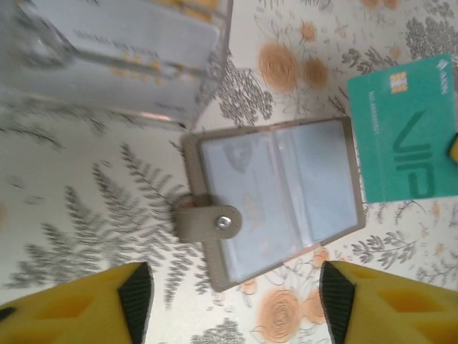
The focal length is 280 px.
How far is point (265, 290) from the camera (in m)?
0.20
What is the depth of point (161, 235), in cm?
17.0
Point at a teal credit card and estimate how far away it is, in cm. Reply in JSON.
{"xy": [403, 104], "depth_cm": 16.8}
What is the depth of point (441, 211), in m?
0.34
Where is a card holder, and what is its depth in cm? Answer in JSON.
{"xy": [275, 190], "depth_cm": 20.5}
